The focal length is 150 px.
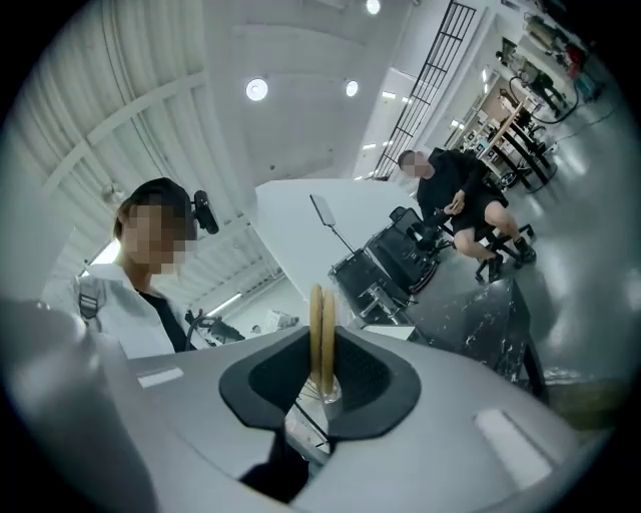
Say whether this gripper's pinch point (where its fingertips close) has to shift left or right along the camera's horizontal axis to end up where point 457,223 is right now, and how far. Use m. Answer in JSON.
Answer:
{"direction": "right", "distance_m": 1.033}

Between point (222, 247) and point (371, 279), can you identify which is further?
point (222, 247)

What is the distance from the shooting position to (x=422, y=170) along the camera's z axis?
96.2 cm

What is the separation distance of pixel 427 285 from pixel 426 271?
8.26 inches

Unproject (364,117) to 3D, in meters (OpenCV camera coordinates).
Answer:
(1.812, -5.915, 5.133)

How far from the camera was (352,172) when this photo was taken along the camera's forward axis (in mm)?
7944

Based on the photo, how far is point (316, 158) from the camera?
6.331 metres

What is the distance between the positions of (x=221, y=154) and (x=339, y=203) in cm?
227.6

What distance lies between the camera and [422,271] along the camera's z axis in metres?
1.972

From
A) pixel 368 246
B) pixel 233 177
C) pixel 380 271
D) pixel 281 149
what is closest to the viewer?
pixel 233 177

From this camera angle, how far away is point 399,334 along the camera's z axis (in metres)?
0.481

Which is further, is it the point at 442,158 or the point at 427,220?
the point at 427,220

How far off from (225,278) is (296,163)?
5.395 meters

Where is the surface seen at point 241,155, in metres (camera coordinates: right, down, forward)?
(-0.809, -0.990, 1.265)

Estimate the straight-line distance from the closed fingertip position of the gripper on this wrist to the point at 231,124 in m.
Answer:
1.636

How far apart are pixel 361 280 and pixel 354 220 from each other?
137.8 cm

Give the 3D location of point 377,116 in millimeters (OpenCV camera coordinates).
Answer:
(2478, -6215, 5233)

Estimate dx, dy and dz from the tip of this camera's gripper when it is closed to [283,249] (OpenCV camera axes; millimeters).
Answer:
(-408, -97, 1504)

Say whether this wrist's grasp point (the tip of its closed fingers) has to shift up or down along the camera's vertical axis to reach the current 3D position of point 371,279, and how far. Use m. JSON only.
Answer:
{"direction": "down", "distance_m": 0.244}

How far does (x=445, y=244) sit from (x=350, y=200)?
2063 mm

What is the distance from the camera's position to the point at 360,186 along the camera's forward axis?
3.644 metres

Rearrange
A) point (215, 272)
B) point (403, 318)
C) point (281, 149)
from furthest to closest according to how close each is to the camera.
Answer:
point (281, 149) > point (215, 272) > point (403, 318)

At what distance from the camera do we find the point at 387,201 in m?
3.388

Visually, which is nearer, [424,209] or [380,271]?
[424,209]

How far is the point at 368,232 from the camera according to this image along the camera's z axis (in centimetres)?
260.4

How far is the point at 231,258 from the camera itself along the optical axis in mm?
2872

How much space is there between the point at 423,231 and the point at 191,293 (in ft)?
15.548
